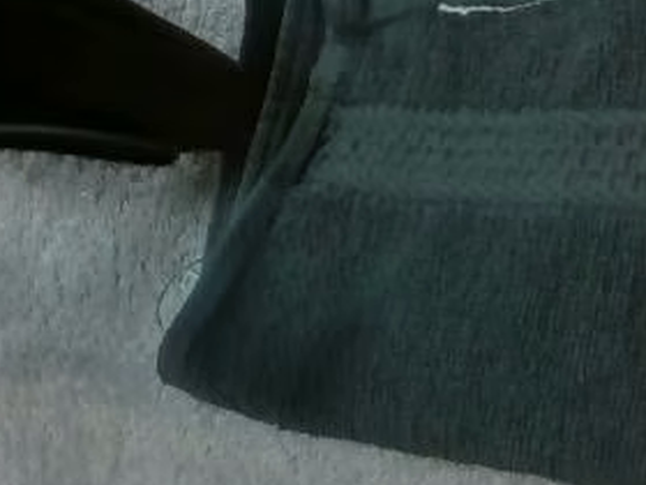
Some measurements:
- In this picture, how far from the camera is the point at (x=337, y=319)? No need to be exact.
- 0.36 m
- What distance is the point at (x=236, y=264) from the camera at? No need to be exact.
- 0.38 m
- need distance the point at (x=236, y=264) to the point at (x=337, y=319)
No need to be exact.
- 0.03 m
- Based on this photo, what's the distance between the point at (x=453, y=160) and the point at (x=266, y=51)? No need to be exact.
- 0.06 m
